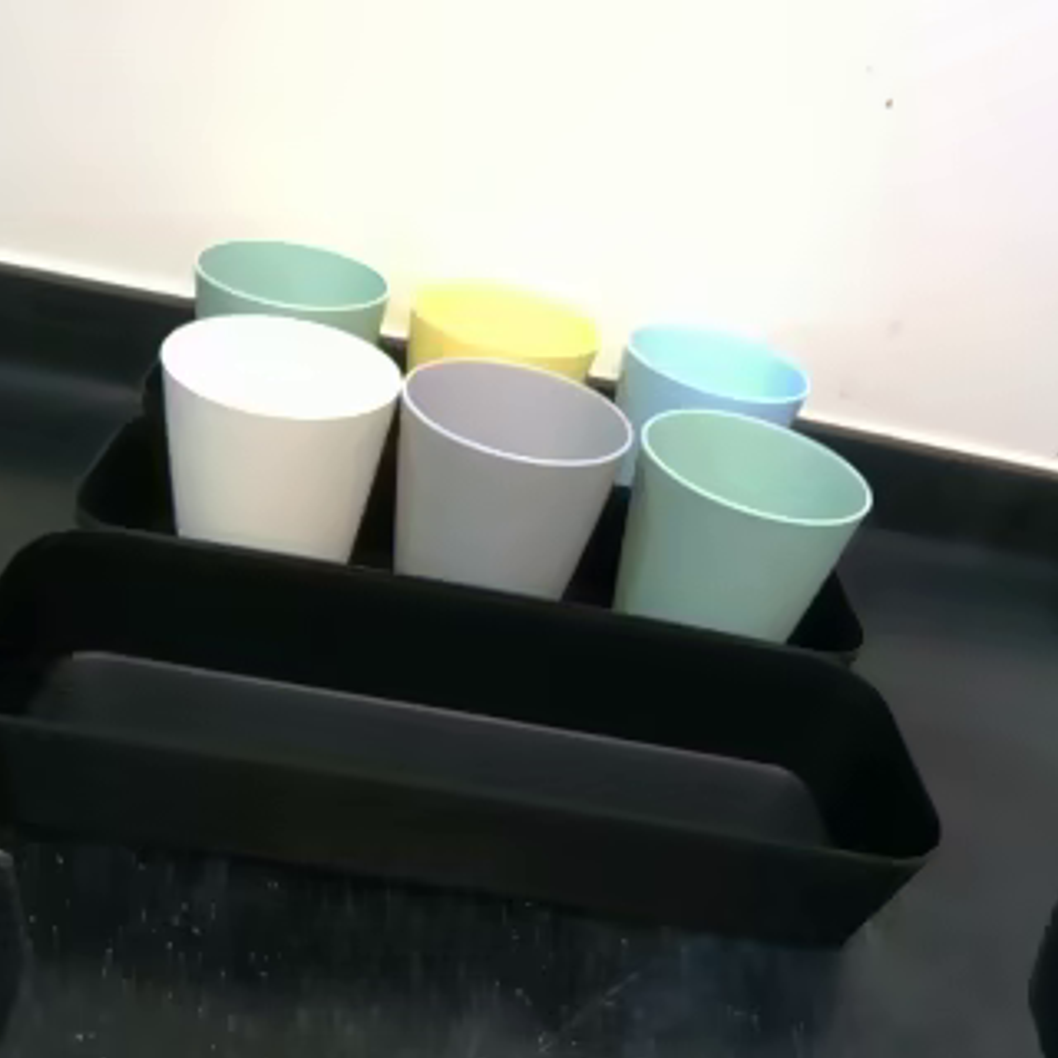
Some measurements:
Quick one: the white cup at x=243, y=477 or the yellow cup at x=520, y=315, which is farther out from the camera? Format: JSON -> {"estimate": "yellow cup"}
is the white cup at x=243, y=477 over 11 cm wide
Format: JSON -> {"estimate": false}
The white cup at x=243, y=477 and the yellow cup at x=520, y=315: distance? Answer in centimetres. Format: JSON -> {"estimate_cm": 17.4}
